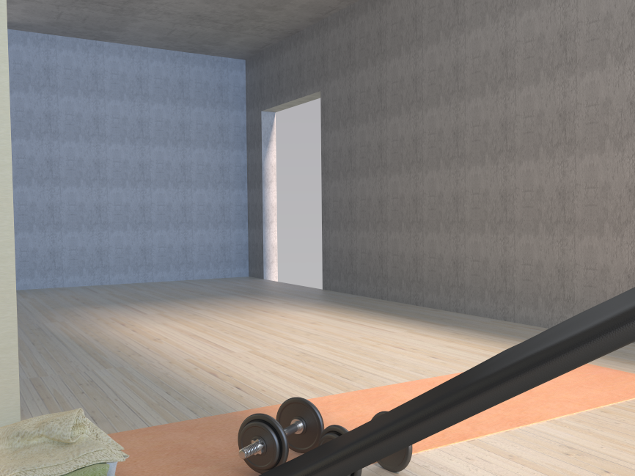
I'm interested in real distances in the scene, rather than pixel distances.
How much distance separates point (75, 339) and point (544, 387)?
2.81 metres

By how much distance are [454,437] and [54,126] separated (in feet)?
20.9

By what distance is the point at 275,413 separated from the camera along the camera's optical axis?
2462 mm

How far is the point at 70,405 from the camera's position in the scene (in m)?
2.62

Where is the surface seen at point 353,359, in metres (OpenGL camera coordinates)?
(0.19, -0.64, -3.40)

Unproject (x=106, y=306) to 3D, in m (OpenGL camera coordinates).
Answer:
(-1.80, -0.59, -5.62)

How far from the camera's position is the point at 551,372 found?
828mm

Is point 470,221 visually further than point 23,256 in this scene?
No

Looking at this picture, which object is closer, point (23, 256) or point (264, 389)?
point (264, 389)

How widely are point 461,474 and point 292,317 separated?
3.11 meters

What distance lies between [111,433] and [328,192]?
4612mm

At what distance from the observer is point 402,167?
18.3 ft

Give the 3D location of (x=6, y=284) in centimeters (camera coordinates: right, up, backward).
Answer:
(-107, -16, -226)

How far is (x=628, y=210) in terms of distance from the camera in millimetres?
3727

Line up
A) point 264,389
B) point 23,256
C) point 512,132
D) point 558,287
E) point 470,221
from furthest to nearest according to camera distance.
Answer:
point 23,256, point 470,221, point 512,132, point 558,287, point 264,389

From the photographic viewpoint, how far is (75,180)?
24.2ft

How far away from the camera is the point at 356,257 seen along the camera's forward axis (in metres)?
6.23

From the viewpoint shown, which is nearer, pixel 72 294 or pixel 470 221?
pixel 470 221

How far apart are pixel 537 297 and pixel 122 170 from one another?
202 inches

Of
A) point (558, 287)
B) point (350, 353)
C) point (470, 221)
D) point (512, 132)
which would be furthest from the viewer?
point (470, 221)

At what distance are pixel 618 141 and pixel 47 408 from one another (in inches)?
130

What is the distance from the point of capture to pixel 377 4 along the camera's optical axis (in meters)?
5.84

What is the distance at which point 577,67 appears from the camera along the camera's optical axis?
4016mm
